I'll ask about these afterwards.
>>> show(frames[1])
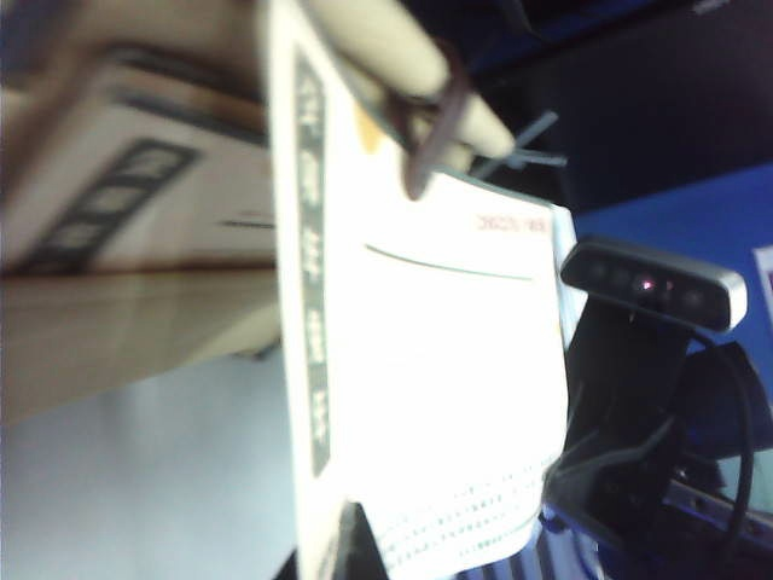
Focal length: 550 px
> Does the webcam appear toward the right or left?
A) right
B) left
A
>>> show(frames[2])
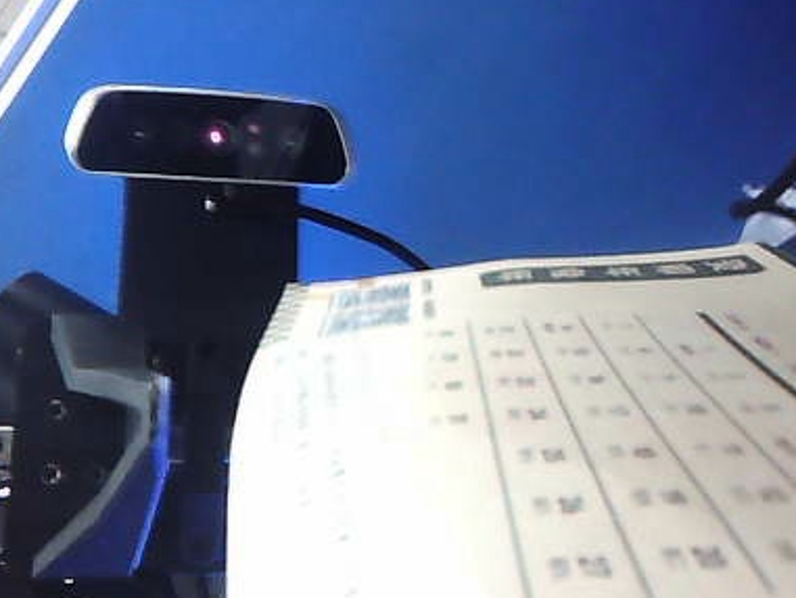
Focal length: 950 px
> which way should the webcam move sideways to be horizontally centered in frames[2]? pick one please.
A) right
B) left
A
